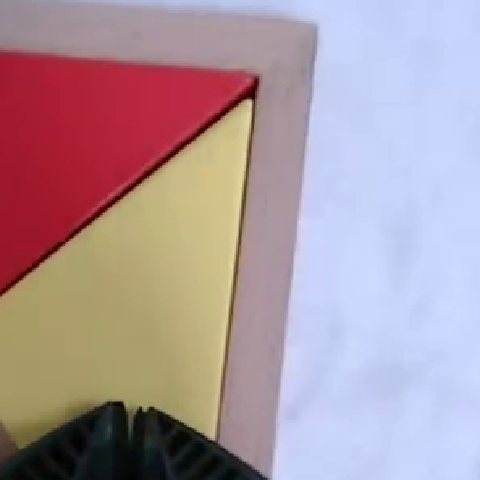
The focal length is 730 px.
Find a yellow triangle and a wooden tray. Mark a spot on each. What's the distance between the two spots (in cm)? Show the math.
Yellow triangle: at (128, 296), depth ≈ 12.6 cm
Wooden tray: at (288, 222), depth ≈ 12.8 cm
Offset across the image ≈ 3.1 cm
Depth offset = 12.8 - 12.6 = 0.2 cm
Straight-line distance = √(offset across the image² + depth offset²) = √(3.1² + 0.2²) = 3.1 cm
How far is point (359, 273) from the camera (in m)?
0.132
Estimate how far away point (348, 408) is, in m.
0.133
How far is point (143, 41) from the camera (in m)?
0.124
